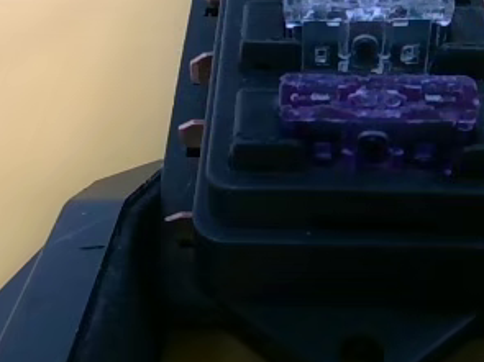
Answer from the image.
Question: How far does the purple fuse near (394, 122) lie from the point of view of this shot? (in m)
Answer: About 0.071 metres

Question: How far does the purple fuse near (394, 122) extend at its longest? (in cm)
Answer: About 2.1 centimetres

